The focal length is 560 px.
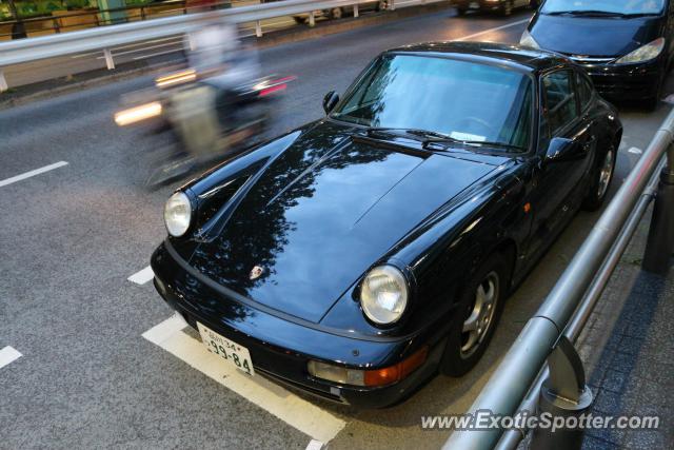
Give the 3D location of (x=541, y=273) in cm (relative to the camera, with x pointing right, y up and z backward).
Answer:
(146, -35, -401)

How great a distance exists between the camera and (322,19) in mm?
16219

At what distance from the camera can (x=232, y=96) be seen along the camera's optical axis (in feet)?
20.4

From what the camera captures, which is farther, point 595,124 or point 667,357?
point 595,124

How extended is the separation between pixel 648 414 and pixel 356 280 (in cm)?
151

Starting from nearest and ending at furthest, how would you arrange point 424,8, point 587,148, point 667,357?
point 667,357 → point 587,148 → point 424,8

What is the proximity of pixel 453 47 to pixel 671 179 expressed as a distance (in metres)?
1.69

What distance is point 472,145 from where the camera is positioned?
11.4 feet

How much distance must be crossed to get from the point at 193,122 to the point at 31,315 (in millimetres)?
2917

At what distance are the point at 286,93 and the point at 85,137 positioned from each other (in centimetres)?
299

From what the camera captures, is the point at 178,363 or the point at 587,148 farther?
the point at 587,148

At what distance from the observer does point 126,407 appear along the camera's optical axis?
284 centimetres

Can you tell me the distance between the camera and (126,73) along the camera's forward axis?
10.2 meters

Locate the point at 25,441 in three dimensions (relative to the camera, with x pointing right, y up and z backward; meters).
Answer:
(-1.48, -1.03, -2.68)

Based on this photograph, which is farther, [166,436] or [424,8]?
[424,8]

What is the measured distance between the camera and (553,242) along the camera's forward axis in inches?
165

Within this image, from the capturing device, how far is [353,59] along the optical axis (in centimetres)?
1102

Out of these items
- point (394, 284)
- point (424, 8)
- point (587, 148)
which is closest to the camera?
point (394, 284)

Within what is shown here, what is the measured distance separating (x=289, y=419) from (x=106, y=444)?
2.81ft

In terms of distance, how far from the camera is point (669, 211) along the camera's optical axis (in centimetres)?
350

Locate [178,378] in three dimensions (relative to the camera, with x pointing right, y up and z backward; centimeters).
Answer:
(-85, -83, -302)

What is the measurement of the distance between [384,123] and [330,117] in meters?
0.52

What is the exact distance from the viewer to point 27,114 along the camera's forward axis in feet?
26.8
